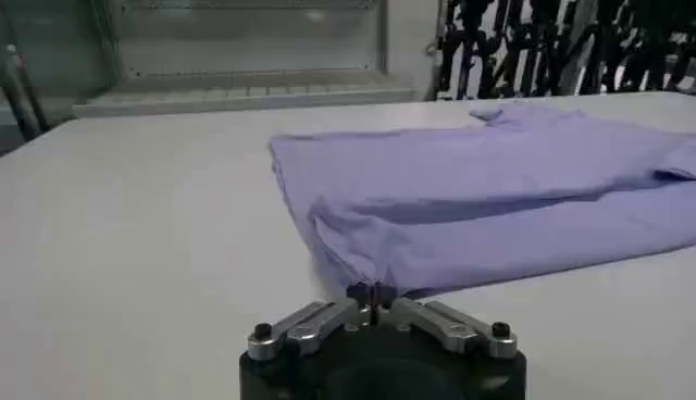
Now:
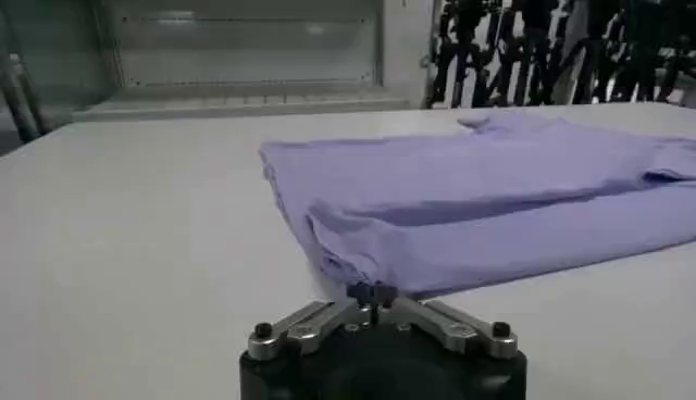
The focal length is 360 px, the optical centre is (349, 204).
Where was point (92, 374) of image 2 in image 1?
out of view
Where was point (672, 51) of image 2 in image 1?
[684, 37]
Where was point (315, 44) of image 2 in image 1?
[318, 32]
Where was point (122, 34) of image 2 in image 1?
[121, 24]
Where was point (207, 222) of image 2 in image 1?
[215, 226]
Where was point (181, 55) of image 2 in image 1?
[181, 45]
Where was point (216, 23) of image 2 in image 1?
[217, 11]
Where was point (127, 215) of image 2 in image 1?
[134, 219]
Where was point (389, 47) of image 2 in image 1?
[393, 35]
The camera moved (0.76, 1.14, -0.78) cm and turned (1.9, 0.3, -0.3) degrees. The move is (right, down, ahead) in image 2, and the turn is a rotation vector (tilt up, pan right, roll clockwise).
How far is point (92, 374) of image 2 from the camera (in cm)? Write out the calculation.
Same point in image 1: out of view, so can't triangulate
Depth by eye ≈ 16.6 cm
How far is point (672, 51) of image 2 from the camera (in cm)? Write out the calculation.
Same point in image 1: (684, 37)
Lens distortion: small
With the camera's turn undone = (684, 37) rotated by (-1.9, -0.3, 0.3) degrees = (677, 54)
Parallax in x = 677 - 672 = 5 px, too small to triangulate
Depth by eye ≈ 129.9 cm
